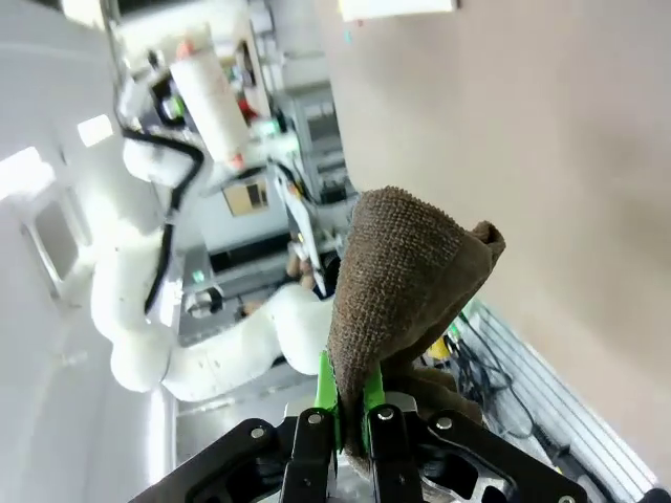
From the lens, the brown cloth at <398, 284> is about 0.12 m away.
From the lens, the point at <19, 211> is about 1.87 m away.
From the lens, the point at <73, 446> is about 1.67 m away.
